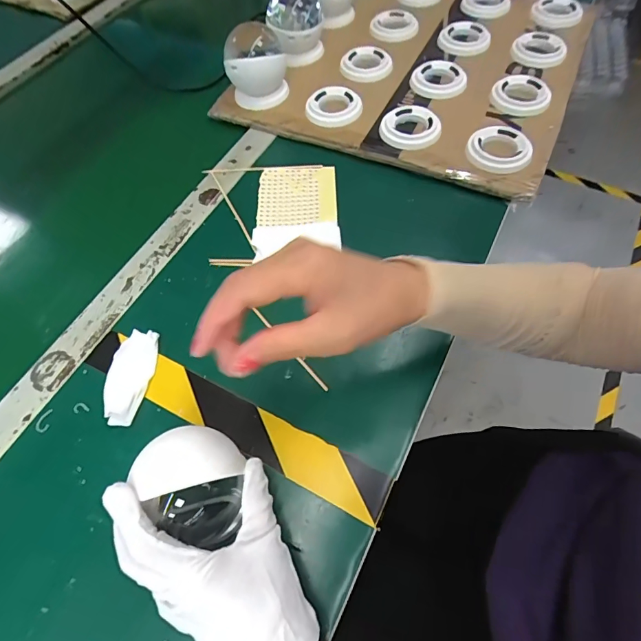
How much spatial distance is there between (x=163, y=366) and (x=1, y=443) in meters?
0.147

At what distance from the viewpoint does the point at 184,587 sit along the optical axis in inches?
9.39

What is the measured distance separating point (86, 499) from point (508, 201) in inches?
19.72

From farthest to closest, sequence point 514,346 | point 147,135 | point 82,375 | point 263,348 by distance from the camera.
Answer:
point 147,135 → point 82,375 → point 514,346 → point 263,348

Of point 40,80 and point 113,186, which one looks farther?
point 113,186

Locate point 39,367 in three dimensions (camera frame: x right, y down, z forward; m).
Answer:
(-0.265, 0.045, 0.383)

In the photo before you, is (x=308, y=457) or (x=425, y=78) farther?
(x=425, y=78)

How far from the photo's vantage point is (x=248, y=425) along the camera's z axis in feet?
1.133

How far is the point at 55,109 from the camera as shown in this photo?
29.99 inches

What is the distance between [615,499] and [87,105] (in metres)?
0.955

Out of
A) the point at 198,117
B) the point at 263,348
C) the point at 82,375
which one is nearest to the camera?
the point at 263,348

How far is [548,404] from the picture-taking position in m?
1.138

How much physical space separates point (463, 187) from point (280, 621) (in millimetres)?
447

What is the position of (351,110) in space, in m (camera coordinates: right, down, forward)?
(0.041, -0.274, 0.529)

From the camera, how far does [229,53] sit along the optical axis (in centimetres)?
51.0

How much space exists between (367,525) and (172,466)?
15.0 centimetres

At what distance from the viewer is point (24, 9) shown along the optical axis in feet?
2.702

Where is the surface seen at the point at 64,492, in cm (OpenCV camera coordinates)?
(-20.5, 13.7, 32.3)

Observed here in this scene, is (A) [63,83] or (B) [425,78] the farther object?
(A) [63,83]

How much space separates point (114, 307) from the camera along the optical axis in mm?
412

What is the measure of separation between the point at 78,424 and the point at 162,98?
0.569 metres

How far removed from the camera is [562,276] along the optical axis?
0.311 meters

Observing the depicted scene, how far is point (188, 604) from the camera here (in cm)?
23.9
